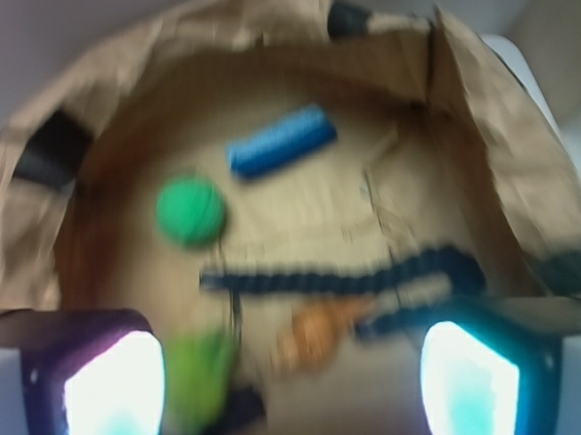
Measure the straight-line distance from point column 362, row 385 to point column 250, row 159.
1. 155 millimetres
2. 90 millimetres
1.

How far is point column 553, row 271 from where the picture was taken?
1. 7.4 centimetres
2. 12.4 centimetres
2.

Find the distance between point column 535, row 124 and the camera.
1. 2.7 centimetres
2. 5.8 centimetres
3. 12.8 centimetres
3.

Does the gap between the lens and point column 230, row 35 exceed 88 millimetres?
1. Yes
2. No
1.

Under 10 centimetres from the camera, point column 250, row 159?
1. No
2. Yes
1.

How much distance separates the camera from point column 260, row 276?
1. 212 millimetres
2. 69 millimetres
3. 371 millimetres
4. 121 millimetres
1.

